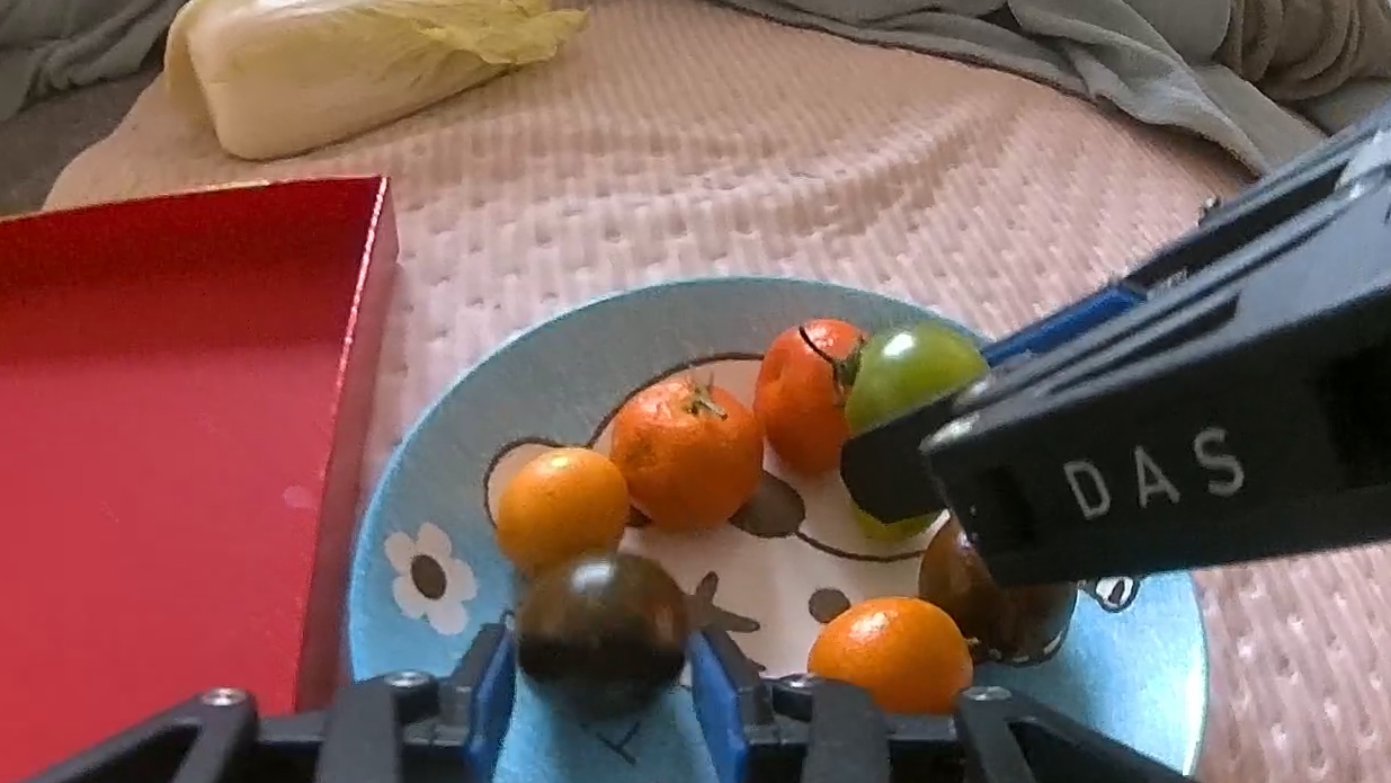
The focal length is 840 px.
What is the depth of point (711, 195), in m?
0.31
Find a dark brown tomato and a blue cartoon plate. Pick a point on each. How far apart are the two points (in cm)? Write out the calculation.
Dark brown tomato: at (606, 633), depth ~ 15.5 cm
Blue cartoon plate: at (408, 536), depth ~ 19.0 cm
Offset in the image plane ~ 4.8 cm
Depth offset = 19.0 - 15.5 = 3.5 cm
Straight-line distance = sqrt(offset in the image plane**2 + depth offset**2) = sqrt(4.8**2 + 3.5**2) = 5.9 cm
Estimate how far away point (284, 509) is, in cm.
21.4
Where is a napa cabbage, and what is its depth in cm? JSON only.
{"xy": [362, 51], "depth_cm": 32.4}
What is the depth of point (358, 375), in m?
0.22
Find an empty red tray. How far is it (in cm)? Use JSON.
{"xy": [24, 481], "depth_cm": 21.6}
